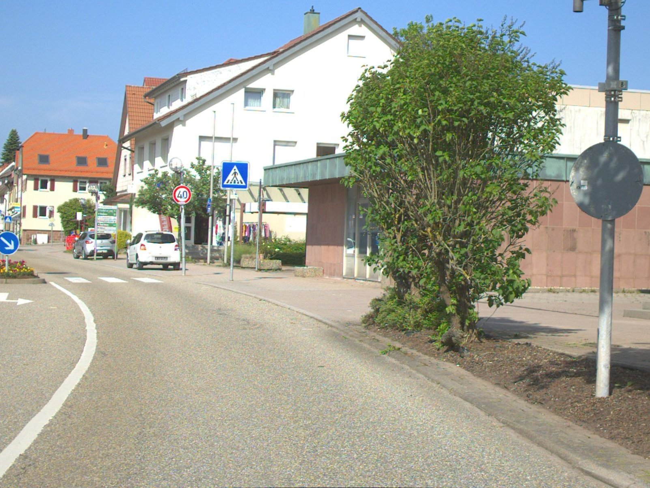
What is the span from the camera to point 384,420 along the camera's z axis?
10835 mm

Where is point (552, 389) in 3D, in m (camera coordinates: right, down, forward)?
(1.97, 1.25, 12.07)

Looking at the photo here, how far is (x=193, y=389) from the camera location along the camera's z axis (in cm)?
1258

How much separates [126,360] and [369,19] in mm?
56503

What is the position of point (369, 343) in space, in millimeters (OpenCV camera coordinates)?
(573, 1274, 17920)

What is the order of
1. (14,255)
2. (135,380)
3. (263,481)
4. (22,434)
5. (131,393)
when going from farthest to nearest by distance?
(14,255)
(135,380)
(131,393)
(22,434)
(263,481)

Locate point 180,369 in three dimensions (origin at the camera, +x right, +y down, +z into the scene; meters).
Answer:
(-1.48, 1.28, 14.24)

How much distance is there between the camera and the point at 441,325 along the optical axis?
1663 cm

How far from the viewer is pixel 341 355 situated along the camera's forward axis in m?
16.3

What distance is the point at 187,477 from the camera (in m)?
8.26

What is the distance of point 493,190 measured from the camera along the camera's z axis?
15551 mm

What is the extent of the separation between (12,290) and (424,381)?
18195 millimetres

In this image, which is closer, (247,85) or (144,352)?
(144,352)

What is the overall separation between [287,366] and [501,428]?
484 cm

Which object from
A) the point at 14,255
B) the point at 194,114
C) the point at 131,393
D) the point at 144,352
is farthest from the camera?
the point at 194,114

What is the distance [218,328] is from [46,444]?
1081 cm

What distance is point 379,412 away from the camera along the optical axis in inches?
443

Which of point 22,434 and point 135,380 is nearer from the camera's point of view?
point 22,434

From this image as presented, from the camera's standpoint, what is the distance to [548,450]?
9430 mm

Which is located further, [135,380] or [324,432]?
[135,380]

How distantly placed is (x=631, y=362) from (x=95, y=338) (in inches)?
306

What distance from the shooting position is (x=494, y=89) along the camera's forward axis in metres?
14.7

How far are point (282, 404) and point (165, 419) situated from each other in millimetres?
1371
